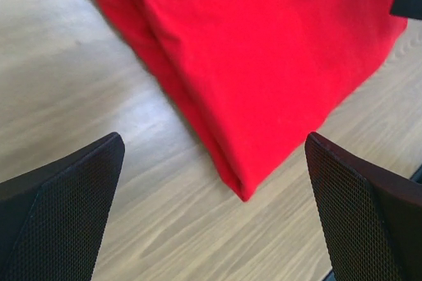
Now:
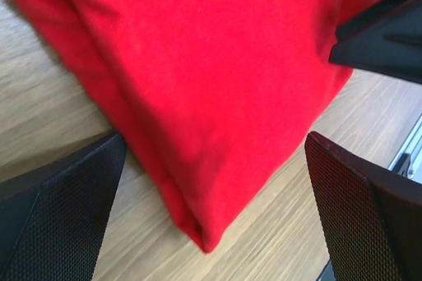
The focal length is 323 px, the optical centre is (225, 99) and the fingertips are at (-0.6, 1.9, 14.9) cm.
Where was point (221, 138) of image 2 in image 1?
[252, 118]
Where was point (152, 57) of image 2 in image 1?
[201, 64]
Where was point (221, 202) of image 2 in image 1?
[254, 164]
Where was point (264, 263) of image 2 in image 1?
[297, 223]
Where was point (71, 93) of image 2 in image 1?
[154, 88]
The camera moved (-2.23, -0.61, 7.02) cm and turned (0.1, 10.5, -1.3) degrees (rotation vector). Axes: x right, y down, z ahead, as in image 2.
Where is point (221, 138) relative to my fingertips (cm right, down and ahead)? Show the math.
Same point in image 1: (252, 118)
Lens distortion: small
Corrected for the turn = (252, 118) rotated by (-0.1, -10.5, 1.3) degrees = (192, 119)
Parallax in x = 192 - 221 = -29 px
Pixels from centre = 192 - 225 = -33 px
Depth = (focal length * move right - pixels from centre * move ahead) / parallax = (323 * (-2.23) - (-33) * 7.02) / (-29) = (-720.29 - (-231.66)) / (-29) = -488.63 / (-29) = 16.8 cm
Right of the camera = (x - centre x) * depth / focal length = (221 - 225) * 16.8 / 323 = -0.2 cm
Down from the camera = (y - centre y) * depth / focal length = (138 - 99) * 16.8 / 323 = 2.0 cm
From the fingertips = (right, down, depth) - fingertips = (-0.2, 2.0, 16.8) - (-0.6, 1.9, 14.9) = (0.4, 0.1, 1.9) cm
Between the fingers? maybe
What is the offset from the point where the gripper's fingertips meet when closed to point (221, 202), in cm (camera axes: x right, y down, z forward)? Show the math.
Same point in image 1: (254, 164)
Lens distortion: small
Corrected for the turn = (254, 164) rotated by (-0.1, -10.5, 1.3) degrees = (193, 165)
Parallax in y = 165 - 202 = -37 px
Pixels from centre = 165 - 99 = 66 px
Depth = (focal length * move down - pixels from centre * move ahead) / parallax = (323 * (-0.61) - 66 * 7.02) / (-37) = (-197.03 - 463.32) / (-37) = -660.35 / (-37) = 17.8 cm
Right of the camera = (x - centre x) * depth / focal length = (221 - 225) * 17.8 / 323 = -0.2 cm
Down from the camera = (y - centre y) * depth / focal length = (202 - 99) * 17.8 / 323 = 5.7 cm
From the fingertips = (right, down, depth) - fingertips = (-0.2, 5.7, 17.8) - (-0.6, 1.9, 14.9) = (0.4, 3.8, 2.9) cm
Between the fingers? no
